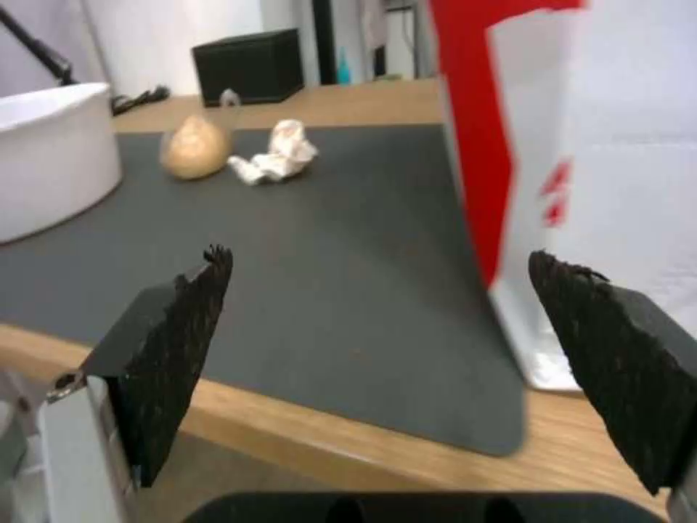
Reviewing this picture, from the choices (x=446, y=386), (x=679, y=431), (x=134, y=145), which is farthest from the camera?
(x=134, y=145)

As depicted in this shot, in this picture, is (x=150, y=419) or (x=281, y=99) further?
(x=281, y=99)

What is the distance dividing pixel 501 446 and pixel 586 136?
10.7 centimetres

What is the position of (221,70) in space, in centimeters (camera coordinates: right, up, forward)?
(-26.8, 30.4, 73.7)

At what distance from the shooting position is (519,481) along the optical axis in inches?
5.98

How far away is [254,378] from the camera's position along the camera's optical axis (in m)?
0.207

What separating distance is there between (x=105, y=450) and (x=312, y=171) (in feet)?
1.210

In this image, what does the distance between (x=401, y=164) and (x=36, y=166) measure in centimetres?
38.4

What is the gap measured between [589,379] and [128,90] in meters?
1.224

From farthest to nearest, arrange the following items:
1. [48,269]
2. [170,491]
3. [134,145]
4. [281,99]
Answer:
[170,491], [281,99], [134,145], [48,269]

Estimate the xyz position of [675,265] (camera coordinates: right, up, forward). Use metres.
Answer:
(0.132, -0.001, 0.142)

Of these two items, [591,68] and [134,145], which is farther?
[134,145]

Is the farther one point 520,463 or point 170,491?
point 170,491

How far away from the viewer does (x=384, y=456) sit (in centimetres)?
16.8

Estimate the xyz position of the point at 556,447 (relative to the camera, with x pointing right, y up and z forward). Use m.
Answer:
(0.094, -0.063, 0.160)

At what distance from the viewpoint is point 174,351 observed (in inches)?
3.35

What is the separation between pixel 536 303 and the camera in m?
0.169

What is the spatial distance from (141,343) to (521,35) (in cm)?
15.8

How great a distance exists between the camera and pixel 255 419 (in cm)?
19.0

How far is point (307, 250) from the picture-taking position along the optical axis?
29.6 centimetres

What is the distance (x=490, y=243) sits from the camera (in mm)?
194

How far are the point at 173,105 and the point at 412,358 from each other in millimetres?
865

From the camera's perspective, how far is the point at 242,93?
743mm
